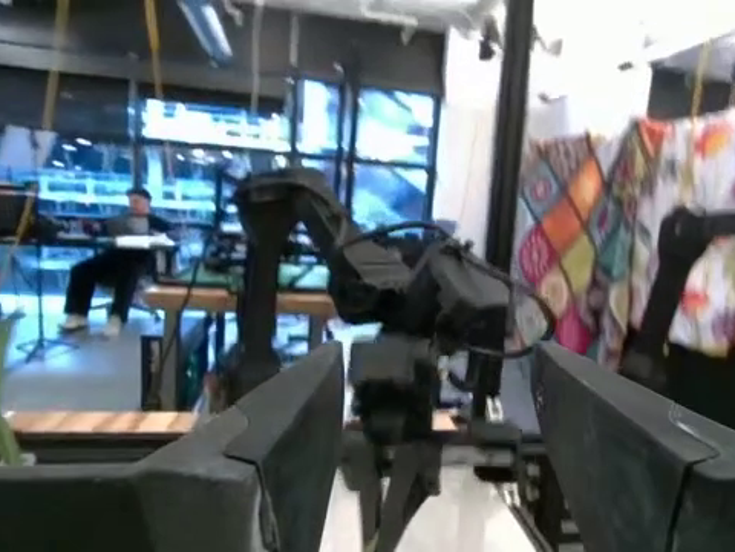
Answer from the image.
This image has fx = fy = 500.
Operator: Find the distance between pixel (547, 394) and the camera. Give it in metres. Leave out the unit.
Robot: 0.09
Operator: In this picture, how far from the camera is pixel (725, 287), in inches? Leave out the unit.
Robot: 81
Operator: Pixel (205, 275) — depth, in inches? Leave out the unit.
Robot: 86
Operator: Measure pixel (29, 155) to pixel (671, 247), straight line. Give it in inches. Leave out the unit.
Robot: 171
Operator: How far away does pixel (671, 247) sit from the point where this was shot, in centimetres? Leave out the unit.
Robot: 73
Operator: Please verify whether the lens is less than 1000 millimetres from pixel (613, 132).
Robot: no
